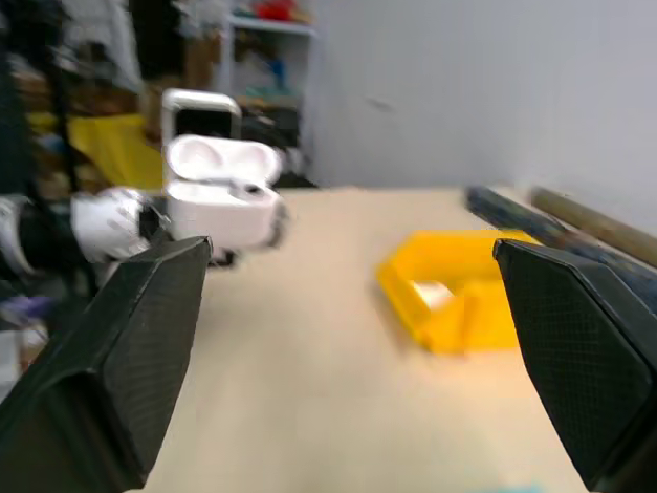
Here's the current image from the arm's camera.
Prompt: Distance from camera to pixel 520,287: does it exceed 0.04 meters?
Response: Yes.

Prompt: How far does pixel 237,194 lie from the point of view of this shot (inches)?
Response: Roughly 8.0 inches from the viewpoint.

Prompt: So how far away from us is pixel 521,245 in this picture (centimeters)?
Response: That's 9.2 centimeters.

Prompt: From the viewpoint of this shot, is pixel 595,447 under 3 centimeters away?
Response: No.

